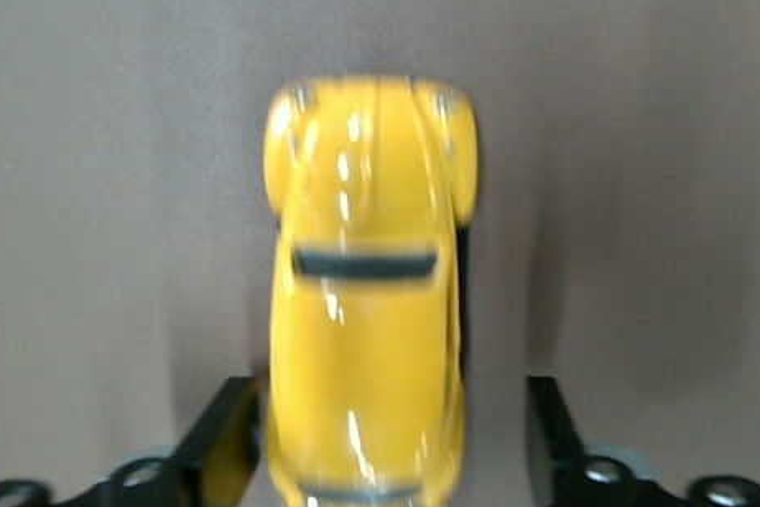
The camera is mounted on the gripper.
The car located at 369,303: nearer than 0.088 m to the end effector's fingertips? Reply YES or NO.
YES
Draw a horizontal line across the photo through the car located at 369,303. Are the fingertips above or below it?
below
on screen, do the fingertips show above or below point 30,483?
above
